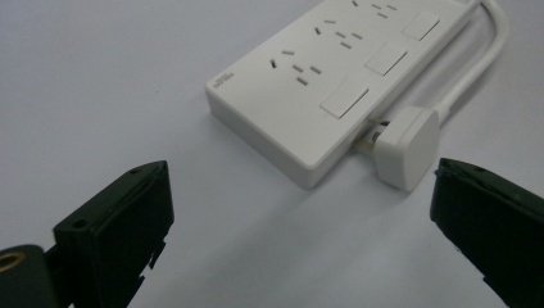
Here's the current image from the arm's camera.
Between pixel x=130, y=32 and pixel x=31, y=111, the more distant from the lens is pixel x=130, y=32.
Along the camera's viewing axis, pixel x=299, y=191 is 16 cm out.
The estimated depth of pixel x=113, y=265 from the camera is 6 cm.
